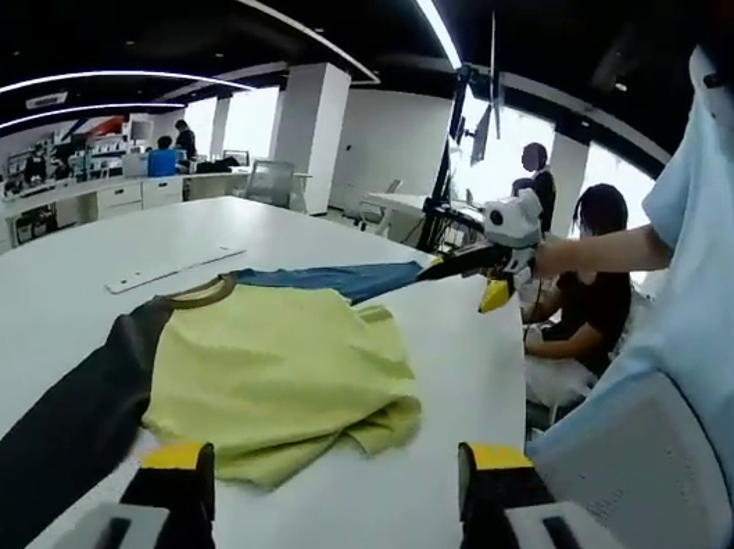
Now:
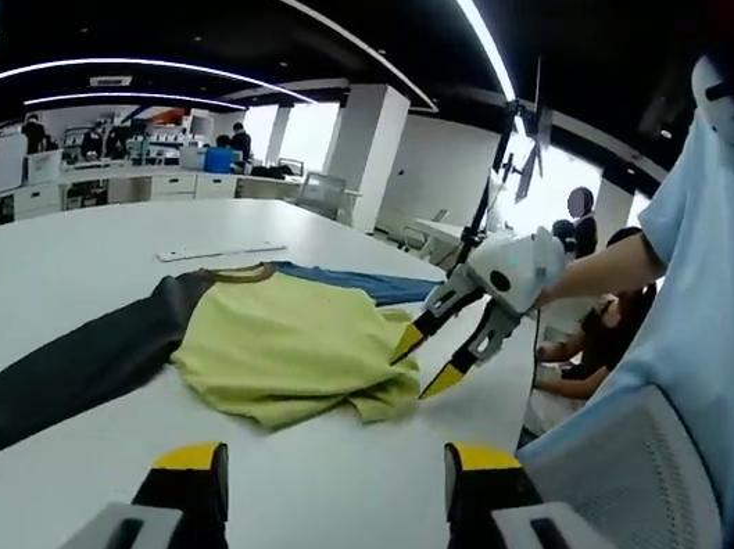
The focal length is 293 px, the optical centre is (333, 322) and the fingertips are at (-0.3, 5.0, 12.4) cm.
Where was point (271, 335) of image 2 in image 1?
[246, 368]
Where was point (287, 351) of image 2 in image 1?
[269, 386]
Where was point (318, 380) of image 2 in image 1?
[311, 417]
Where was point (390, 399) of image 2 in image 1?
[391, 424]
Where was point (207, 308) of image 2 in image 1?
[170, 347]
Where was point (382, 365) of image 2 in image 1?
[375, 383]
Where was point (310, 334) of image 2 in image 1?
[289, 359]
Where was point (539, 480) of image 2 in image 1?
[553, 477]
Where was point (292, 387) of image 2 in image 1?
[284, 432]
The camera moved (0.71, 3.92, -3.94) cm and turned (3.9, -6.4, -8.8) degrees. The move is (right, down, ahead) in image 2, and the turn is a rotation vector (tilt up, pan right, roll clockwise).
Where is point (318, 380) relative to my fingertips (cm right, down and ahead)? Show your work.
In image 1: (311, 417)
Lens distortion: small
Without the rotation = (311, 417) rotated by (-3.9, 6.4, 8.8) degrees = (327, 437)
Shift in y = 437 - 380 = 57 px
Pixels from centre = 437 - 322 = 115 px
Depth = (focal length * move down - pixels from centre * move ahead) / shift = (293 * 3.92 - 115 * (-3.94)) / 57 = (1148.56 - (-453.1)) / 57 = 1601.66 / 57 = 28.1 cm
Right of the camera = (x - centre x) * depth / focal length = (318 - 333) * 28.1 / 293 = -1.4 cm
Down from the camera = (y - centre y) * depth / focal length = (380 - 322) * 28.1 / 293 = 5.6 cm
From the fingertips = (right, down, depth) - fingertips = (-1.4, 5.6, 28.1) - (-0.3, 5.0, 12.4) = (-1.1, 0.6, 15.7) cm
Between the fingers? no
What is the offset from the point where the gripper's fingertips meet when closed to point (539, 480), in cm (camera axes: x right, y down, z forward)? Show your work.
In image 1: (553, 477)
Lens distortion: too large to triangulate
Depth: about 19.5 cm
Right of the camera: about 19.4 cm
Down from the camera: about 14.9 cm
From the fingertips = (right, down, depth) - fingertips = (19.4, 14.9, 19.5) - (-0.3, 5.0, 12.4) = (19.7, 9.9, 7.1) cm
Between the fingers? no
